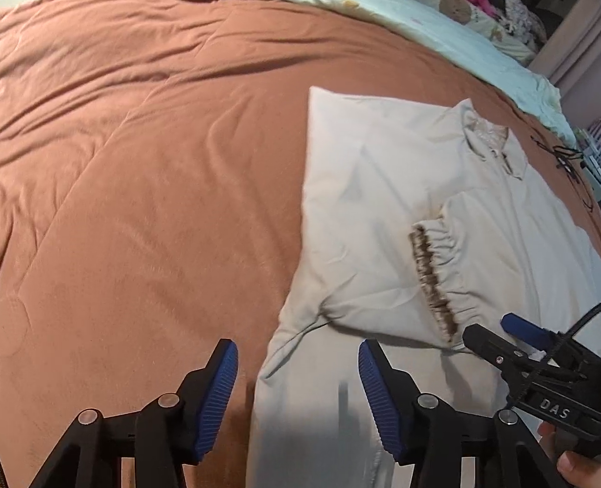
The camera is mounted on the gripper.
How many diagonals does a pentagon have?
A pentagon has five diagonals.
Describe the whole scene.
A pale, off-white jacket lies partly folded on a brown quilted cover, with one sleeve laid across it. Black gripper jaws with blue pads reach in from the bottom, and another gripper is held by a hand at the right. Light blue fabric and some patterned cloth are visible at the top right.
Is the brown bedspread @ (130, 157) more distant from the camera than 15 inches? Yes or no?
no
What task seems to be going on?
Someone seems to be folding a pale jacket on a bed using hand-held grippers.
